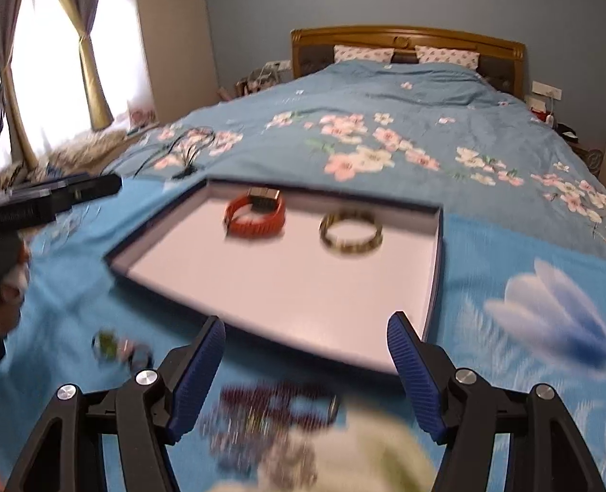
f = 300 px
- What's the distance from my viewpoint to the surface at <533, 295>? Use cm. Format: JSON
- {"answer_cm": 19.9}
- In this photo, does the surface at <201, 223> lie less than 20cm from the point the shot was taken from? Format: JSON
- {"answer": false}
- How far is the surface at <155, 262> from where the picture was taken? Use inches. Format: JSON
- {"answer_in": 11.3}
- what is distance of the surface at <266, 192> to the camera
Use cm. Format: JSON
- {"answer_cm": 33.2}
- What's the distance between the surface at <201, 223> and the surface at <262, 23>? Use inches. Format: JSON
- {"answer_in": 102.4}
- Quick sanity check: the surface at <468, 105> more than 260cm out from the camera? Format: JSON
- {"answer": false}
